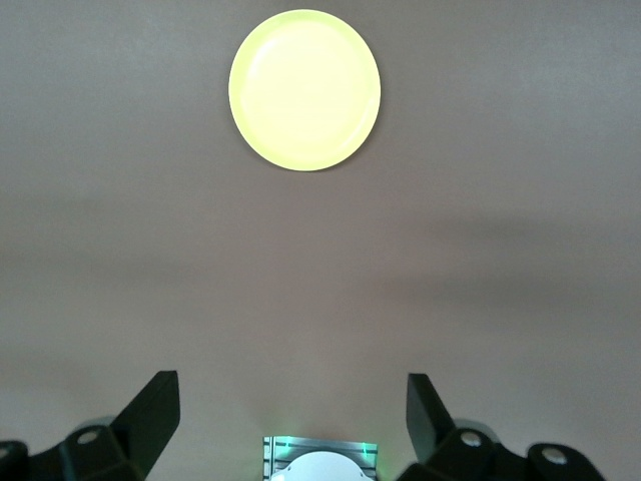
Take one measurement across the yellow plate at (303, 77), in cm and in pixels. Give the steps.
True size ≈ 18.6 cm
Opposite edges: (228, 90), (380, 90)
Size in pixels = 380 − 228 = 152 px
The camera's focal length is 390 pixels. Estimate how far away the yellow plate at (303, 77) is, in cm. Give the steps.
Distance = focal length × true size ÷ size in pixels = 390 × 18.6 ÷ 152 = 47.7 cm
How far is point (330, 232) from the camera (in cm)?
53.9
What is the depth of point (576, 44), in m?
0.457
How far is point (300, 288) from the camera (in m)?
0.565
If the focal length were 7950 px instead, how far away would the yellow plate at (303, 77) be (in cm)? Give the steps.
Distance = focal length × true size ÷ size in pixels = 7950 × 18.6 ÷ 152 = 972.8 cm
